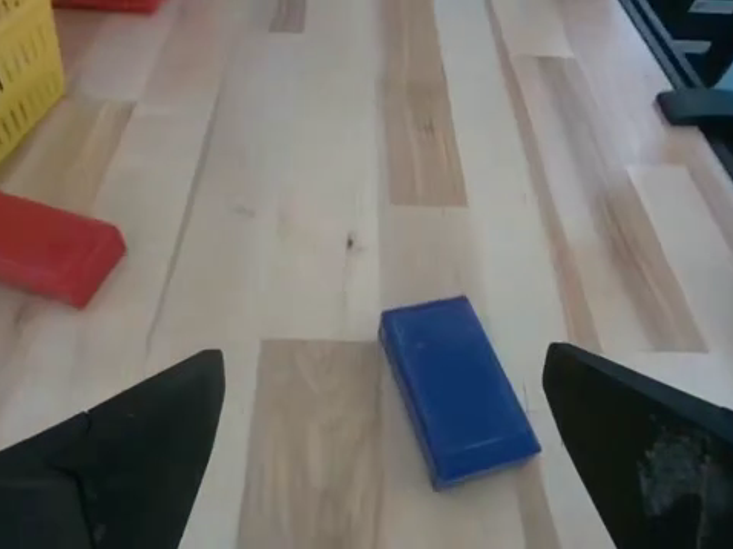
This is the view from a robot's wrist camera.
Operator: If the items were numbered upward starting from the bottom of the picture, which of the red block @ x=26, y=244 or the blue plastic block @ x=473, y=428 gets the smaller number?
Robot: the blue plastic block
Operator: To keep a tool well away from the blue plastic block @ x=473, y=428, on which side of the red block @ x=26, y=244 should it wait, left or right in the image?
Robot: left
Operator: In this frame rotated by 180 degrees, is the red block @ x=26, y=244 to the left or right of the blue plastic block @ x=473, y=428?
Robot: right
